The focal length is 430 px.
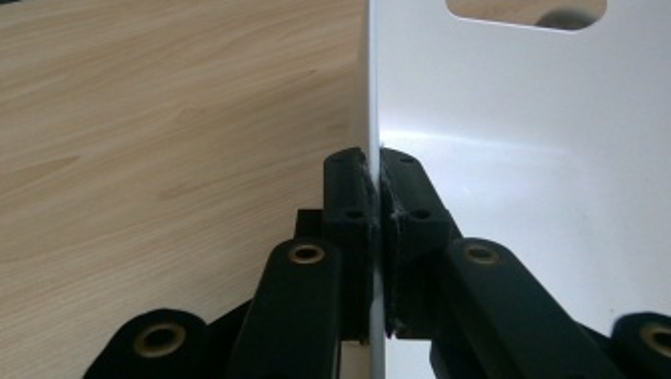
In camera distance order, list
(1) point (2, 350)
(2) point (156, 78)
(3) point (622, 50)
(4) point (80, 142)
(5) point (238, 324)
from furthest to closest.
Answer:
(2) point (156, 78), (4) point (80, 142), (3) point (622, 50), (1) point (2, 350), (5) point (238, 324)

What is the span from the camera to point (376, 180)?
0.314 ft

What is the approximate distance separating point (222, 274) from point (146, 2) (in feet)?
0.886

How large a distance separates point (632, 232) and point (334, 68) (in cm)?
22.2

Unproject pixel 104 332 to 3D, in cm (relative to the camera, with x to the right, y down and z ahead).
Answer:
(-11.0, 6.8, 20.6)

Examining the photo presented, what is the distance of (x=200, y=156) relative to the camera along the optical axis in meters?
0.272

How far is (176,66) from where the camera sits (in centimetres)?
32.0

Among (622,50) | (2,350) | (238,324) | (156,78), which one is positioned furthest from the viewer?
(156,78)

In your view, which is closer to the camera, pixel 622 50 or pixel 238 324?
pixel 238 324

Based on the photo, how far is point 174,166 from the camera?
266mm

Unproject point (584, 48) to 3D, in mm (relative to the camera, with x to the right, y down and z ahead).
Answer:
(136, -77, 235)

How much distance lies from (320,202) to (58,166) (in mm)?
162

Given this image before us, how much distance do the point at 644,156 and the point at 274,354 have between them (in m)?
0.257

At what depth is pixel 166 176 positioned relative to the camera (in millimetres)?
261

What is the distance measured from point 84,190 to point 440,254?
0.240m

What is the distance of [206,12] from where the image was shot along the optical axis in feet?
1.193

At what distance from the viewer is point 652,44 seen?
0.223m

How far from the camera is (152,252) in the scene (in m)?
0.231

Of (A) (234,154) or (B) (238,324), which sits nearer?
(B) (238,324)

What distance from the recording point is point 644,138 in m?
0.237

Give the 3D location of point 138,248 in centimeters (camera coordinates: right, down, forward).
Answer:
(-10.6, 3.2, 23.2)

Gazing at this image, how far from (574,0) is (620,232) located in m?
0.293

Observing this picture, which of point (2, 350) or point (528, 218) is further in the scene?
point (528, 218)
